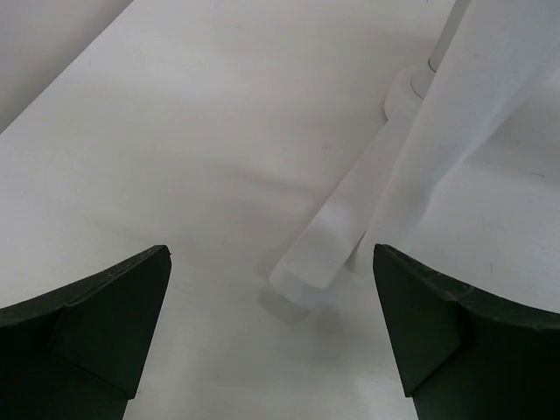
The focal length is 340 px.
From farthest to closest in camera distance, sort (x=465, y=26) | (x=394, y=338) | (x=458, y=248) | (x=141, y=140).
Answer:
(x=141, y=140) → (x=458, y=248) → (x=394, y=338) → (x=465, y=26)

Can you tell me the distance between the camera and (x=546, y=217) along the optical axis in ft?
0.729

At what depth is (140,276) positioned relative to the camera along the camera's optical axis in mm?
121

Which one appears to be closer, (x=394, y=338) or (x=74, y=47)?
(x=394, y=338)

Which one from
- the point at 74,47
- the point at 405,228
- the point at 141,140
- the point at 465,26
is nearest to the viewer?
the point at 465,26

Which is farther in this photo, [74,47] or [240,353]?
[74,47]

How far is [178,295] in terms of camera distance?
201mm

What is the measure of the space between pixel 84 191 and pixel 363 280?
0.201 metres

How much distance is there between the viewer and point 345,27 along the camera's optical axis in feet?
1.101

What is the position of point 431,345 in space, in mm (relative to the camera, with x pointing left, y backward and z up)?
(-41, -92, -35)

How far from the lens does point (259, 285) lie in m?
0.204

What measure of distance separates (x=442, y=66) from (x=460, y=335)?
0.084 m

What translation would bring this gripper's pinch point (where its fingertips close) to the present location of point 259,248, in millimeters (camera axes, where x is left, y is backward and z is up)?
(9, -67, -5)

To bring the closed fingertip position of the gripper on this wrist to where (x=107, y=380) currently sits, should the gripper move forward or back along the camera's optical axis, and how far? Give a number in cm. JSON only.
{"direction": "back", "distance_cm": 5.1}

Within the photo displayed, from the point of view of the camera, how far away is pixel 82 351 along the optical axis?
87 millimetres

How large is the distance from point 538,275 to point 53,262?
0.977ft

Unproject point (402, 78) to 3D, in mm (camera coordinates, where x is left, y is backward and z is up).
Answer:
(-97, -276, 111)

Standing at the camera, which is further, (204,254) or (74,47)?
(74,47)

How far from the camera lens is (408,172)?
14.0 cm

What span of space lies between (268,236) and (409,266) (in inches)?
4.71

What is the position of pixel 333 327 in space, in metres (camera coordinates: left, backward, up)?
(-0.029, -0.191, -0.063)

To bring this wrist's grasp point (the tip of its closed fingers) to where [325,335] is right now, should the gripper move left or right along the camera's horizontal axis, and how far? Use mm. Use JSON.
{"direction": "right", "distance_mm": 29}

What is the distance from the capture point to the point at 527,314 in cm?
7.1

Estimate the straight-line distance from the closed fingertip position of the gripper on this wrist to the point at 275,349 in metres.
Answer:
0.067

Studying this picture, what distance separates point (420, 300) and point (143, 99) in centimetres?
27.7

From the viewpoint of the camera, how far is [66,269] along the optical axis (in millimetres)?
211
